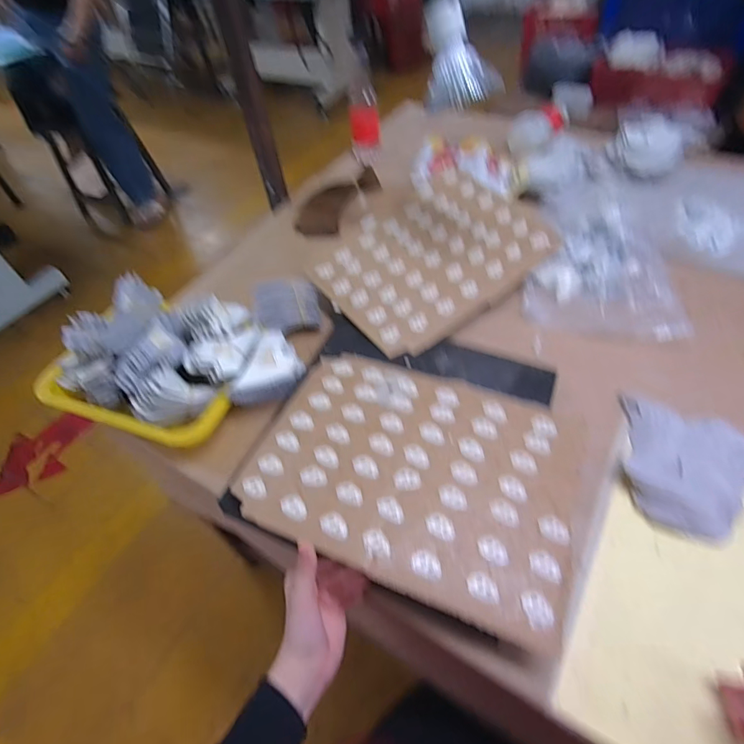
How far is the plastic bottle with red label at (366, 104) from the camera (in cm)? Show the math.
Edge pixels: (357, 41), (368, 166)
True size ≈ 24.7 cm
Size in pixels = √((368 - 357)² + (166 - 41)²) = 125 px
Focal length ≈ 450 px
Distance = focal length × true size / size in pixels = 450 × 24.7 / 125 = 88.9 cm
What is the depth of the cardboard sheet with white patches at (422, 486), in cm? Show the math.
Edge pixels: (230, 488), (559, 635)
True size ≈ 37.8 cm
Size in pixels = √((559 - 230)² + (635 - 488)²) = 360 px
Distance = focal length × true size / size in pixels = 450 × 37.8 / 360 = 47.2 cm
